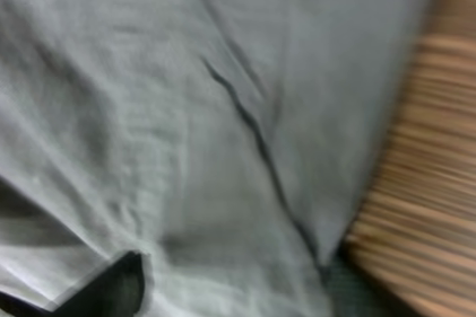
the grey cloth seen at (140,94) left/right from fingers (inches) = left by 0.9
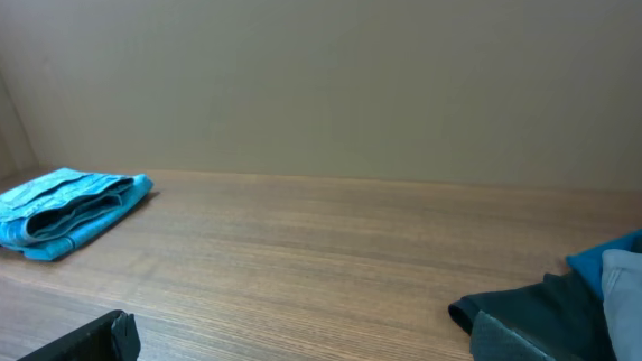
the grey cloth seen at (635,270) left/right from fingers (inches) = right by 11.8
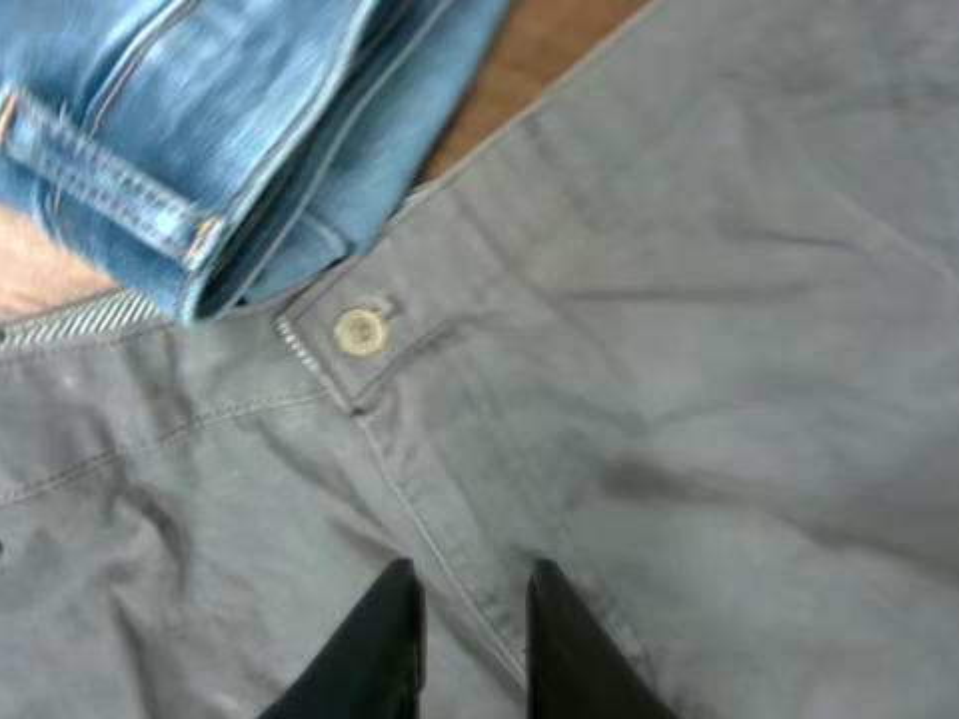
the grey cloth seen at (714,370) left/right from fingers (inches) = right by 3.7
